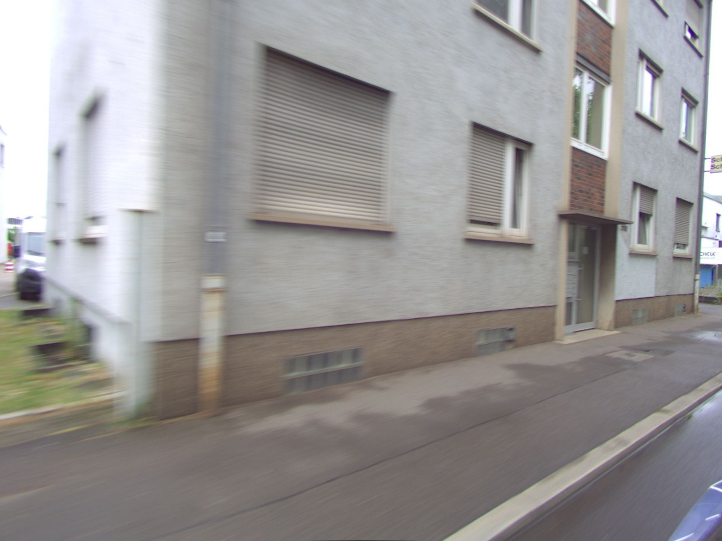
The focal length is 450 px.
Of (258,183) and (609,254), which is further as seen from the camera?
(609,254)

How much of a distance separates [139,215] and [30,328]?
19.0ft

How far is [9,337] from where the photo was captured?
23.1 feet

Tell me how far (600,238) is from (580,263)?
640mm

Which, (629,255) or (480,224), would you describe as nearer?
(480,224)

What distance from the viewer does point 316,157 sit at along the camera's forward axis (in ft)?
15.5

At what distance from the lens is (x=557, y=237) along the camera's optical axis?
7.93 meters

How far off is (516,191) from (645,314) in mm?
5946

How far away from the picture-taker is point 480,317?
6555 mm

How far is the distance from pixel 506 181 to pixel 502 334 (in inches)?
90.5

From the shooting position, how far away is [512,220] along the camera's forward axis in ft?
23.5

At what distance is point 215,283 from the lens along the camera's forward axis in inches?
153

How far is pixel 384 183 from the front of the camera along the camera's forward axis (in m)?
5.36

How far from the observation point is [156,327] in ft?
12.2

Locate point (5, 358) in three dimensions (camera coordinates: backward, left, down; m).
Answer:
(-5.66, 4.46, 1.06)

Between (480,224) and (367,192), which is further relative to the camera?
(480,224)

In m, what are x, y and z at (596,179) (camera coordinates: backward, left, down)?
(-9.18, -4.86, -1.80)

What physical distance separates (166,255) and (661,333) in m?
9.50

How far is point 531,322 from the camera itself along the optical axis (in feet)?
24.5

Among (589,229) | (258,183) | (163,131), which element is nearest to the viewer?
(163,131)

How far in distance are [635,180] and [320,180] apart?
8.56 metres

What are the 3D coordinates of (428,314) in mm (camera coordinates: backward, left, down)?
(-5833, -870, 556)

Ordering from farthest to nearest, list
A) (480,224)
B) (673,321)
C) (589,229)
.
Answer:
(673,321) > (589,229) > (480,224)
